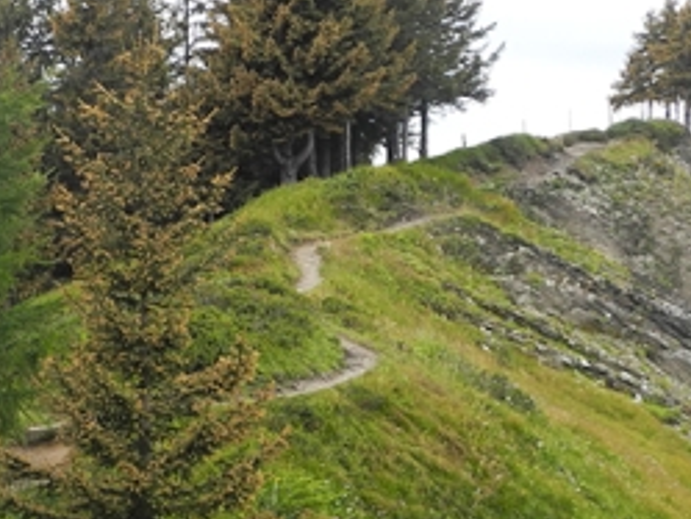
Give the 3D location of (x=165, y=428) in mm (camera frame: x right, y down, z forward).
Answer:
(-1707, 1608, 12007)

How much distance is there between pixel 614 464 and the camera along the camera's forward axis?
30448mm

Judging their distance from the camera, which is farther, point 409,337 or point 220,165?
point 220,165

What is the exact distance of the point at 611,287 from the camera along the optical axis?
163 ft

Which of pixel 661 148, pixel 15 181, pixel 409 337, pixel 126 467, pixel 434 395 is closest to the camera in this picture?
pixel 126 467

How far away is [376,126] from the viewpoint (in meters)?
58.4

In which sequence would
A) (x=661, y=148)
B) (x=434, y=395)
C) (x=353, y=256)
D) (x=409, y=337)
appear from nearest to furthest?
(x=434, y=395) < (x=409, y=337) < (x=353, y=256) < (x=661, y=148)

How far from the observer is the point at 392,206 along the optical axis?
4999 cm

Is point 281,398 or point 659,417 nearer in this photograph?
point 281,398

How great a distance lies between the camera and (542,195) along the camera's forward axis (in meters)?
59.0

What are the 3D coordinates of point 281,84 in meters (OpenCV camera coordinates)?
(-2.38, -6.38, 47.32)

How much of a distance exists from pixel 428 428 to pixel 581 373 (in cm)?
1460

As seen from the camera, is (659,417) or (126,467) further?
(659,417)

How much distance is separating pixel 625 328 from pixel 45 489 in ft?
121

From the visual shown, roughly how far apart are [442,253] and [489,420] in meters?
18.5

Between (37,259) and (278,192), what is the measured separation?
2600cm

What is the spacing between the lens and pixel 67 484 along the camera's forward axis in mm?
11544

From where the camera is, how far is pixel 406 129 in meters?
64.5

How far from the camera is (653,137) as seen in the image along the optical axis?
74.9 meters

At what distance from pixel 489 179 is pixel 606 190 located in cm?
639

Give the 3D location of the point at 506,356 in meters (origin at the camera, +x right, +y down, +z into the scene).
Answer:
(4.50, 2.78, 37.23)

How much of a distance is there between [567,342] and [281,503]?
23.2 metres

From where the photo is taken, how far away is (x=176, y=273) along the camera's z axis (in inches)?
478
